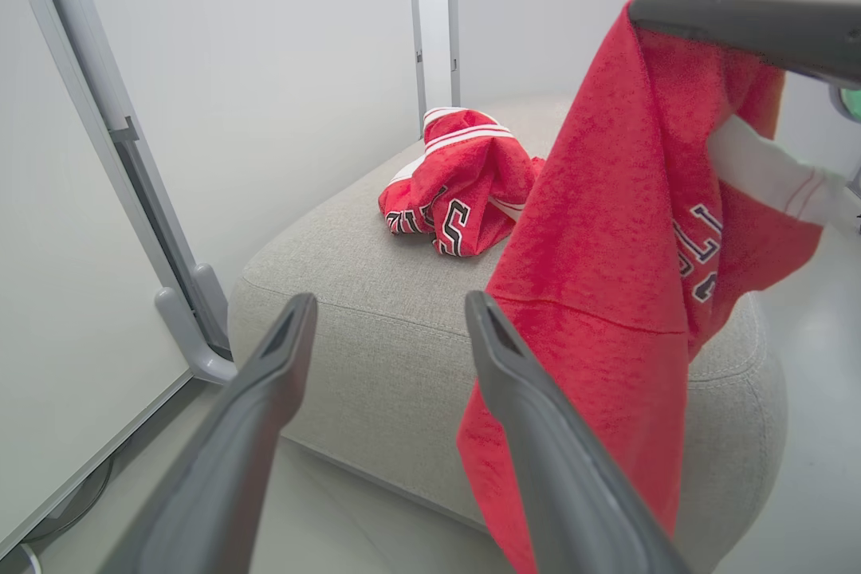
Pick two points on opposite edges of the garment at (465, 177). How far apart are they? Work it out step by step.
Real span ≈ 11.7 cm
Opposite edges: (432, 237), (496, 122)
Span in pixels = √((496 - 432)² + (237 - 122)²) = 132 px
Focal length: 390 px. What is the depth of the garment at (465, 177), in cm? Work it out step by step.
Depth = focal length · real span / span in pixels = 390 · 11.7 / 132 = 34.6 cm
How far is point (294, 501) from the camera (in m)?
0.56
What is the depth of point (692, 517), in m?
0.27
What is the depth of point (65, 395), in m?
0.53
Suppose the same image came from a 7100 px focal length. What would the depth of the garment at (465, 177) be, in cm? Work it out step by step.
Depth = focal length · real span / span in pixels = 7100 · 11.7 / 132 = 629.3 cm
